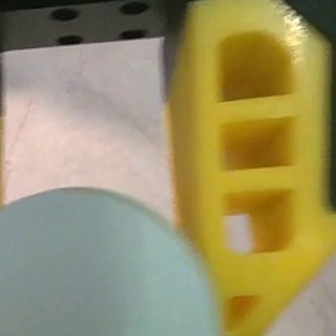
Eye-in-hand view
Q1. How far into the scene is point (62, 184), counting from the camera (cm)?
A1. ~37.3 cm

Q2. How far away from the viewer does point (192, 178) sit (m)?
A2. ~0.089 m

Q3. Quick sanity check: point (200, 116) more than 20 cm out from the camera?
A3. no

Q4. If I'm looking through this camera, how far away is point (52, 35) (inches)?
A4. ~5.0 in

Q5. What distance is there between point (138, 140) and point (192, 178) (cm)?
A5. ~29.0 cm

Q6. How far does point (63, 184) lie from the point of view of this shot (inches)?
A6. ~14.7 in

